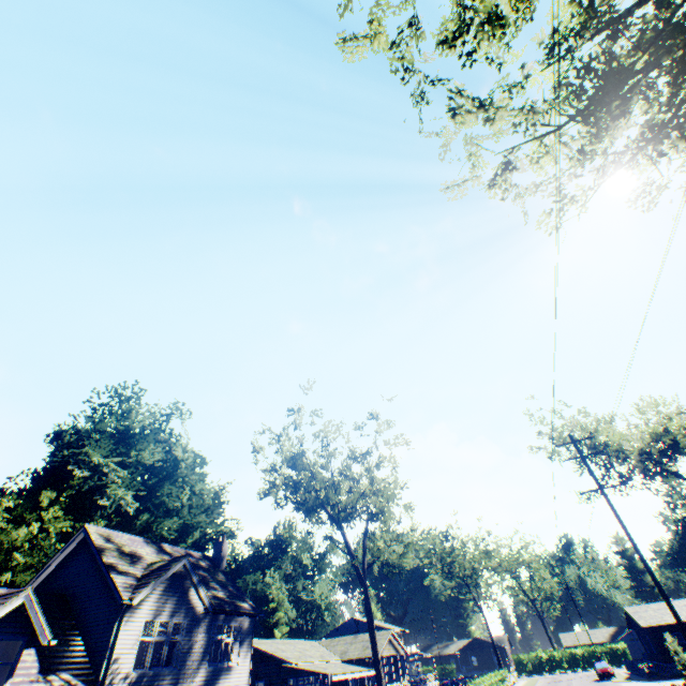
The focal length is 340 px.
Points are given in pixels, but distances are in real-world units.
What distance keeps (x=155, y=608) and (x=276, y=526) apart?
66.3 m

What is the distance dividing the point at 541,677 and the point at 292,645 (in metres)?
47.7

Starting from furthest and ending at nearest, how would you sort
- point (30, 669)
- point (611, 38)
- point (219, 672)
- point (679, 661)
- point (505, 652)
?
point (505, 652) > point (679, 661) > point (219, 672) > point (30, 669) > point (611, 38)

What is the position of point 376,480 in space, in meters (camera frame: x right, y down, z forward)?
(2.96, 12.09, 30.11)

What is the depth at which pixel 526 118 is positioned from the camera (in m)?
9.23

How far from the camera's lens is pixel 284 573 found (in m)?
75.3

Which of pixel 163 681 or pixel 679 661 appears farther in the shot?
pixel 679 661

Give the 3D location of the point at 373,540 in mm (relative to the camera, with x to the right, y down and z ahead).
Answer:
(2903, 18792, 32594)

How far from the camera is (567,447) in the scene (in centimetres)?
2822

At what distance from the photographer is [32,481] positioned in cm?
3788

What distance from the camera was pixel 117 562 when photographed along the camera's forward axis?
19.0m

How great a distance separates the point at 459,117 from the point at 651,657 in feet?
230

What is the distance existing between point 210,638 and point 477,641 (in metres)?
84.0

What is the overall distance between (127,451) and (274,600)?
38963 millimetres

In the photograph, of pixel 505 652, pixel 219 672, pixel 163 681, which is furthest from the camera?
pixel 505 652

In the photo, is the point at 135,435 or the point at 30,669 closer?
the point at 30,669

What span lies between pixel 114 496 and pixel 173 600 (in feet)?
92.9

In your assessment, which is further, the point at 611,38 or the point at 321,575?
the point at 321,575

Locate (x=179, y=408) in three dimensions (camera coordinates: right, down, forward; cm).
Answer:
(-2663, 1074, 5588)

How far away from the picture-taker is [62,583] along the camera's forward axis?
764 inches

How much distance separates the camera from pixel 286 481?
1230 inches

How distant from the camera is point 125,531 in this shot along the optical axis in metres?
46.1

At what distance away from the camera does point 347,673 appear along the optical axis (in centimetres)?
3108
